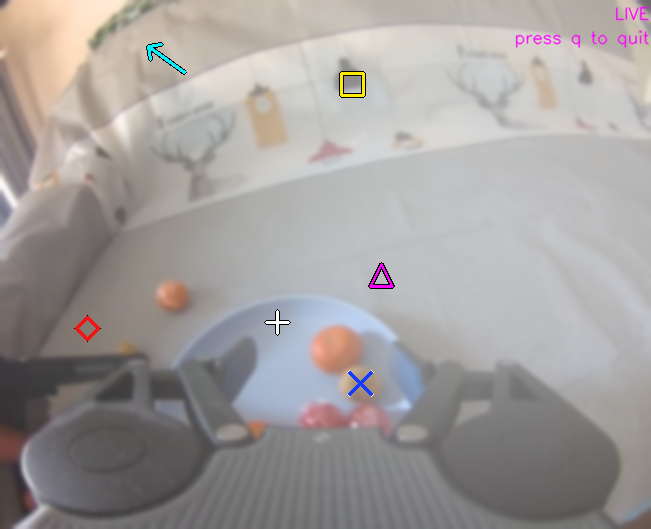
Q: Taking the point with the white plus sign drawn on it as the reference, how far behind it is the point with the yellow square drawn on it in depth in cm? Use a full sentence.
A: Along the depth axis, the point with the yellow square drawn on it lies beyond the point with the white plus sign drawn on it by 22.0 cm.
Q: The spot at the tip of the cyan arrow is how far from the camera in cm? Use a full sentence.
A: The z-distance from the camera to the spot at the tip of the cyan arrow is 41.2 cm.
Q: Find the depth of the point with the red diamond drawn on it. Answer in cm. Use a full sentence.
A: Along the camera's viewing axis, the point with the red diamond drawn on it is 31.9 cm out.
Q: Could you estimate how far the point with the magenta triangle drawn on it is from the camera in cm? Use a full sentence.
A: In camera coordinates, the point with the magenta triangle drawn on it has a depth of 28.8 cm.
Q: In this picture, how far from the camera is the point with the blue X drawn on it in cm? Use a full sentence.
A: Measured from the camera, the point with the blue X drawn on it is 19.0 cm away.
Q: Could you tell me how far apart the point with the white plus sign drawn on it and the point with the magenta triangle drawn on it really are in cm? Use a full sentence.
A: distance from the point with the white plus sign drawn on it to the point with the magenta triangle drawn on it is roughly 10.7 cm
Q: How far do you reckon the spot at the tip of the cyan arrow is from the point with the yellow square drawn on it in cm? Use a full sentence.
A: The segment joining the spot at the tip of the cyan arrow and the point with the yellow square drawn on it has a length of 42.9 cm.
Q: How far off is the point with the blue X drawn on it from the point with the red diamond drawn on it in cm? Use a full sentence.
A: The direct distance between the point with the red diamond drawn on it and the point with the blue X drawn on it works out to 36.9 cm.
